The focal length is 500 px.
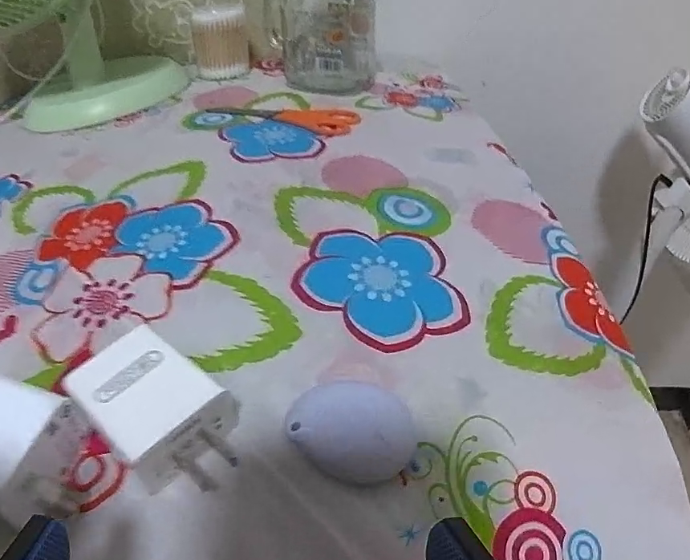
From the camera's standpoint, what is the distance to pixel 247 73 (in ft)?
1.585

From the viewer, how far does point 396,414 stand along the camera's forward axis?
0.553 ft

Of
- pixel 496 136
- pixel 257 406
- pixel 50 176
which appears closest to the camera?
pixel 257 406

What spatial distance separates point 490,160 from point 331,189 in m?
0.133

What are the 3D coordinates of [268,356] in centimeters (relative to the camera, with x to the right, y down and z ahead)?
(-3.0, 3.0, 19.1)

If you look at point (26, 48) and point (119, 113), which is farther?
point (26, 48)

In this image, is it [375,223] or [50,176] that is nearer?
[375,223]

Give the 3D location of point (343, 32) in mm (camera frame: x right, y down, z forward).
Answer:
(9, -216, 394)

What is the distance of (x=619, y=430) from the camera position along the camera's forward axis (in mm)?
178

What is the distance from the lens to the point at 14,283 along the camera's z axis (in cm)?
22.0

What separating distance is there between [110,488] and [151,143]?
0.909 ft

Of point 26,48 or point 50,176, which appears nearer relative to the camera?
point 50,176

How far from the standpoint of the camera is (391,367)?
0.192 metres

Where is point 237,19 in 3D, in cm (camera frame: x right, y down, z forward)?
(-9.1, -26.4, 43.7)

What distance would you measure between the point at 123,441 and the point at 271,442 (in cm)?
5.2

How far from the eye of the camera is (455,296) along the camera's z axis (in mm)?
228

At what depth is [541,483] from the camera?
157 mm

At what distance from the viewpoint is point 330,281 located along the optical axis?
22.8cm

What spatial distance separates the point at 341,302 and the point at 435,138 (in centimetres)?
20.5

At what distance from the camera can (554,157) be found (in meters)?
0.637

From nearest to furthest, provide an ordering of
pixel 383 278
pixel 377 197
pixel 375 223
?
pixel 383 278, pixel 375 223, pixel 377 197

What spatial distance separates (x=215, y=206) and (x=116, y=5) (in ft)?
1.261

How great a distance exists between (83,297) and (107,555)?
13.0cm
